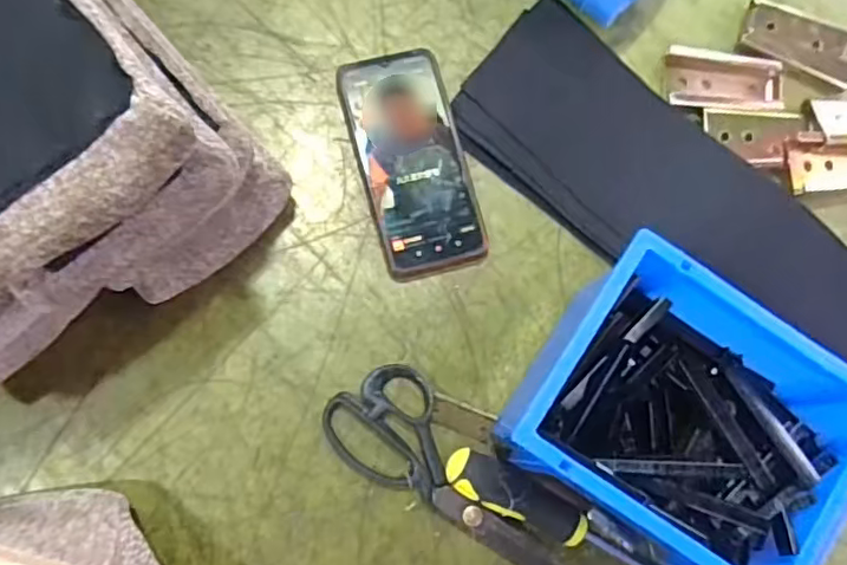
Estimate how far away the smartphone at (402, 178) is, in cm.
50.9
